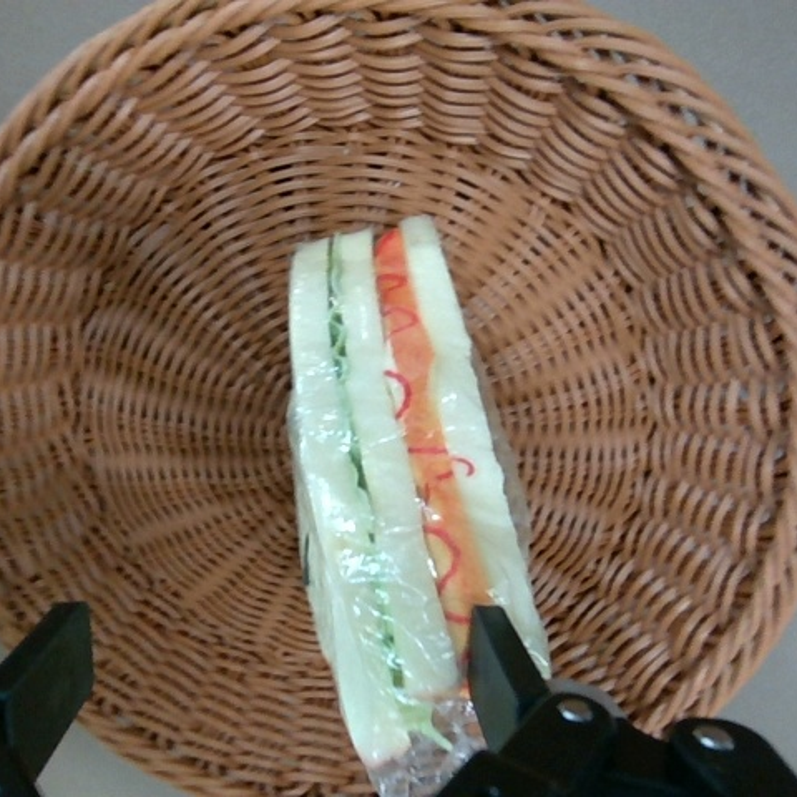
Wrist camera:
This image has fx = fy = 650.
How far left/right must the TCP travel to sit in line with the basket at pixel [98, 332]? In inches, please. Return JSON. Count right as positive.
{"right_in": -3.1}
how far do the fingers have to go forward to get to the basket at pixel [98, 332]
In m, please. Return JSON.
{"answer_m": 0.097}
